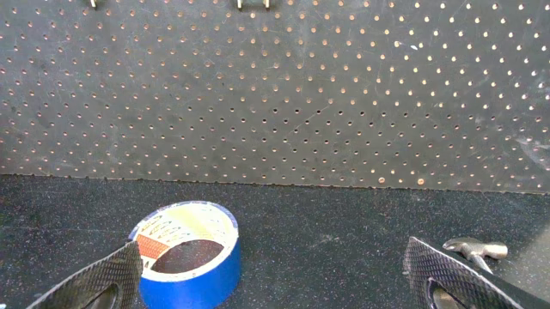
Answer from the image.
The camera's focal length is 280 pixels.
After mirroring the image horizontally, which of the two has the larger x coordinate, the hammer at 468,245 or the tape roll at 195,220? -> The tape roll
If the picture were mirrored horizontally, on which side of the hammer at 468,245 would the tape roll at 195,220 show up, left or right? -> Right
